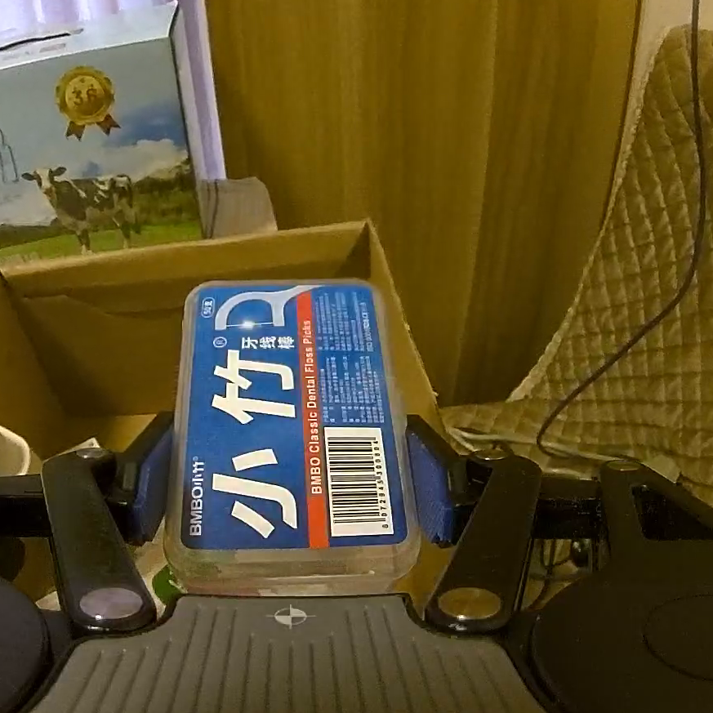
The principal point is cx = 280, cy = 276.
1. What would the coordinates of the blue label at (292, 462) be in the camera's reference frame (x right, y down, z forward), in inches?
(0.0, 1.4, 4.7)
